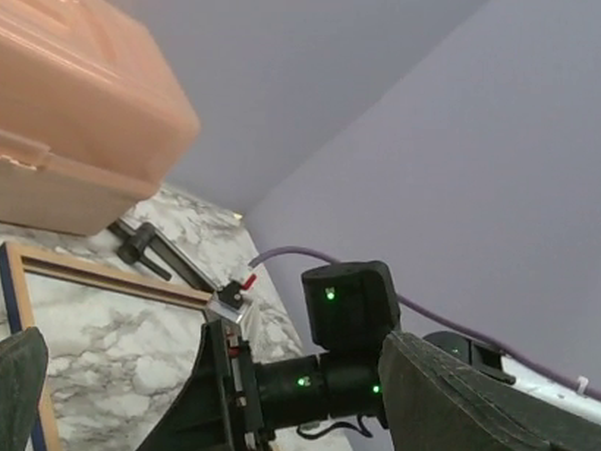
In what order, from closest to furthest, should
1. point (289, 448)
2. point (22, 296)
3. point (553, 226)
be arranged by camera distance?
point (22, 296) → point (289, 448) → point (553, 226)

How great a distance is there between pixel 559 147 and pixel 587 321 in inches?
10.21

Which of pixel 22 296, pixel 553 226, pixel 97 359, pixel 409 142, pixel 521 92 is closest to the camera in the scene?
pixel 22 296

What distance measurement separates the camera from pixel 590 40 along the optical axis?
91.3 centimetres

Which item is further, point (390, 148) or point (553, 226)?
point (390, 148)

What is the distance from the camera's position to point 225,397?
1.359 feet

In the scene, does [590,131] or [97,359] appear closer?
[97,359]

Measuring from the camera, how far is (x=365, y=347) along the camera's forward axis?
455 mm

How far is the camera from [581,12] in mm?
930

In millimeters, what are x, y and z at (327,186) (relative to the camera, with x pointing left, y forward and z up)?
(-48, 1093, 70)

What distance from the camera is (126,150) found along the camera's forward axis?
601 millimetres

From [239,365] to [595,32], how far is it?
0.77 m

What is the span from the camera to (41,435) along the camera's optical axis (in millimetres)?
453

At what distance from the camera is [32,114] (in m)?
0.50

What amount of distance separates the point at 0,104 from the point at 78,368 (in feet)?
0.87

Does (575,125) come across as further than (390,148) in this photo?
No

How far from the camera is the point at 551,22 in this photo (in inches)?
37.43

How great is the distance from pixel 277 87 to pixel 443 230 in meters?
0.35

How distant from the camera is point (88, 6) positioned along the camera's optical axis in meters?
0.61

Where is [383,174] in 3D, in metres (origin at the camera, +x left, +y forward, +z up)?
(-0.142, 1.038, 0.086)

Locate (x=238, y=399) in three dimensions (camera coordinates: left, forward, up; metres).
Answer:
(0.048, 0.429, -0.133)

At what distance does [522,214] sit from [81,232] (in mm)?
636

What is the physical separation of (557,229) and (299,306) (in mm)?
436
